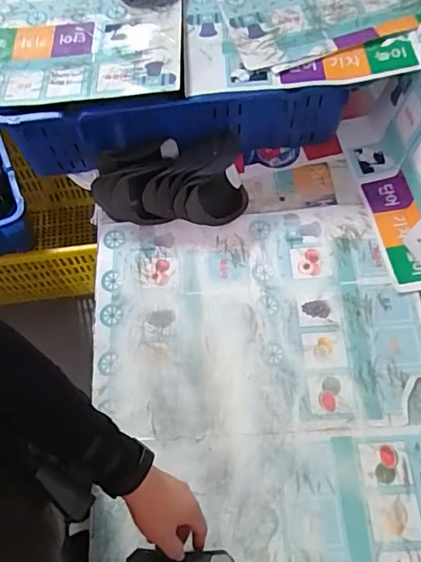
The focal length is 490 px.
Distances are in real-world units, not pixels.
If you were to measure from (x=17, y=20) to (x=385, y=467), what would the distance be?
98.7cm

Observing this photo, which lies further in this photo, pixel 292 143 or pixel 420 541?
pixel 292 143

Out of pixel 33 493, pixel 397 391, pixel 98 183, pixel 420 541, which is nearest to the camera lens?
pixel 33 493

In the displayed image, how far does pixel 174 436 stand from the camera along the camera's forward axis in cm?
72.6

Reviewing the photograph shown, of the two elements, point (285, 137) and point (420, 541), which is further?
point (285, 137)

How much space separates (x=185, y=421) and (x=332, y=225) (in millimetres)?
431

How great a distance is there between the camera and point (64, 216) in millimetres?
1830

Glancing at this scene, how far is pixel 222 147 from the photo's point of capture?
862 millimetres

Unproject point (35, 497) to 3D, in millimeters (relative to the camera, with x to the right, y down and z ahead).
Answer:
(-183, 226, 492)

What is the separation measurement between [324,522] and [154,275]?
0.468 metres

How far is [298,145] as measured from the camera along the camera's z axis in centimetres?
98.5

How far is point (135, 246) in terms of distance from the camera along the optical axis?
0.881m

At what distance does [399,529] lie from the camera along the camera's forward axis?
0.664 m

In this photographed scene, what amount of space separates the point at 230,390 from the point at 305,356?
0.437 ft

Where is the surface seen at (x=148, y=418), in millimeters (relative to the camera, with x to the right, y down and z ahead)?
(-95, 212, 738)

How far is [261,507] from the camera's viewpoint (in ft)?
2.230

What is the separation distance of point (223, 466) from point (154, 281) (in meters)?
0.328

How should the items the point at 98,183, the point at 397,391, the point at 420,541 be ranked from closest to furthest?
1. the point at 420,541
2. the point at 397,391
3. the point at 98,183

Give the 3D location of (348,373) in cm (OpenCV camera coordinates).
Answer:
(21.4, 14.7, 76.5)

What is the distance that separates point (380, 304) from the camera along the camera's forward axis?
0.814 m

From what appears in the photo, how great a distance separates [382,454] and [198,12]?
81.1cm

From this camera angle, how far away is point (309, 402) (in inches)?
29.29

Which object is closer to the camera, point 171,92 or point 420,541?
point 420,541
